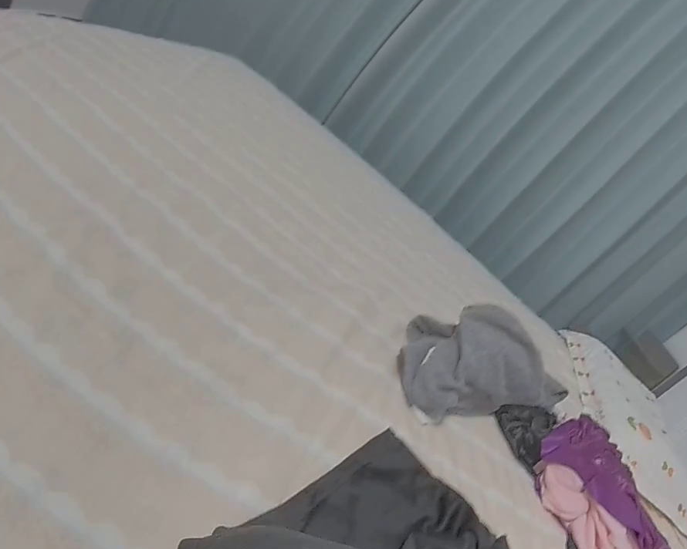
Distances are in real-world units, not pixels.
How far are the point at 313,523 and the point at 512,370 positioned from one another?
1.153 ft

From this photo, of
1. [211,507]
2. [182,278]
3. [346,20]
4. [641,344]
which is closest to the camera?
[211,507]

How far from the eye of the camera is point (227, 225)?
52.5 centimetres

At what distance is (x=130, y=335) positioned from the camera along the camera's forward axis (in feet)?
1.035

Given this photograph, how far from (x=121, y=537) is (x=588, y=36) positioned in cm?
178.6

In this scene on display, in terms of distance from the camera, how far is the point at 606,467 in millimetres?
413

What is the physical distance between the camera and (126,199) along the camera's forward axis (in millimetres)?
450

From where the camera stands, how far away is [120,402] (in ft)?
0.870

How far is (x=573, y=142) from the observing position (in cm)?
135.9

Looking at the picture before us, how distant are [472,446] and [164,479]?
0.361 m

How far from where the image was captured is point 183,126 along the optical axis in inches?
27.19

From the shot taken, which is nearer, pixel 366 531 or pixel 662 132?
pixel 366 531

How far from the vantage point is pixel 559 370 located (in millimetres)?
928

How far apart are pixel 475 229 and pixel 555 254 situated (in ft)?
1.117

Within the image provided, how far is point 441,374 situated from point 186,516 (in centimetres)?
30.5

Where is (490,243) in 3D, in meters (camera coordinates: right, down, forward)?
(0.582, -0.144, 1.572)

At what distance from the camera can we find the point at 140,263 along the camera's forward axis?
1.268ft

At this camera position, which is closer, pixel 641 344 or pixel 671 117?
pixel 671 117

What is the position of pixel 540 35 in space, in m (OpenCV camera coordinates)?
(0.655, -0.930, 1.313)

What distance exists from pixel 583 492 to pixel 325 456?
0.373 metres

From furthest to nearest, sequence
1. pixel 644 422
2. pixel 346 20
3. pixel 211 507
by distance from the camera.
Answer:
pixel 346 20 > pixel 644 422 > pixel 211 507

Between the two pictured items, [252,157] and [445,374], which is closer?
[445,374]

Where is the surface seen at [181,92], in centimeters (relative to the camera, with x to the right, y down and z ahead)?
(-33.8, -37.8, 82.1)
